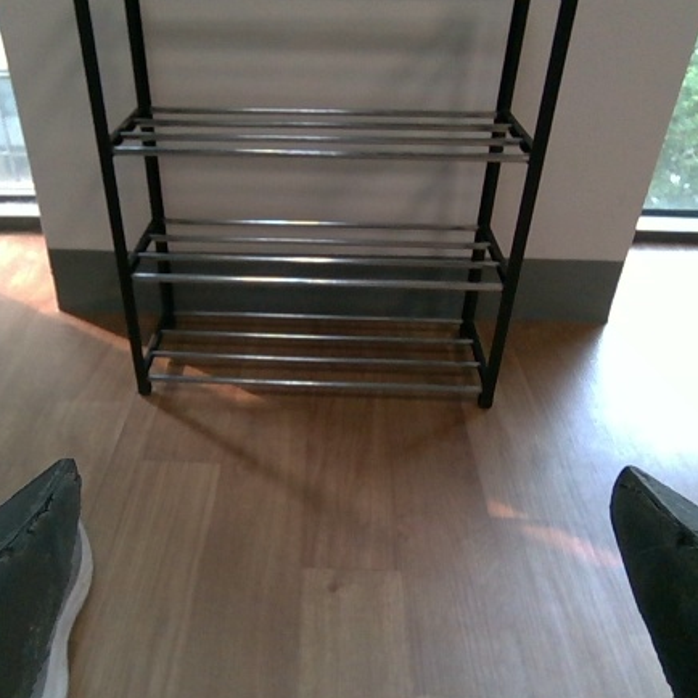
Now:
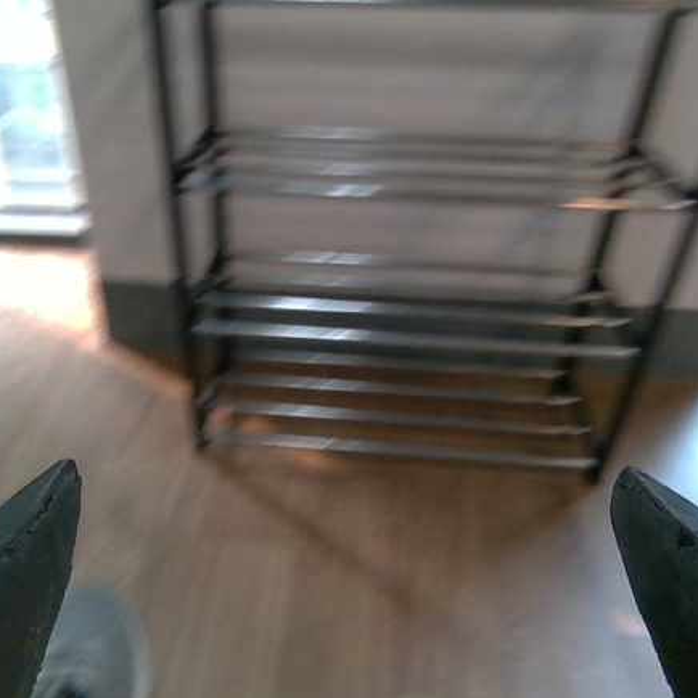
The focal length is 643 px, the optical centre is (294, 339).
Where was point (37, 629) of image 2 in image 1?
on the gripper
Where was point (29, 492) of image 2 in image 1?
on the gripper
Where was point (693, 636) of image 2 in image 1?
on the gripper
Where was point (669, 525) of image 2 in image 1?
on the gripper
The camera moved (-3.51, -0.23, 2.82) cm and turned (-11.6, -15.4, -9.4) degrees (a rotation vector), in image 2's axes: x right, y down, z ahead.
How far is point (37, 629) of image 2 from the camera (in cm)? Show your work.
In image 1: it moves with the camera, so can't triangulate
Estimated depth ≈ 8.5 cm
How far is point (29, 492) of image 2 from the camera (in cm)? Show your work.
In image 1: it moves with the camera, so can't triangulate
Estimated depth ≈ 8.7 cm
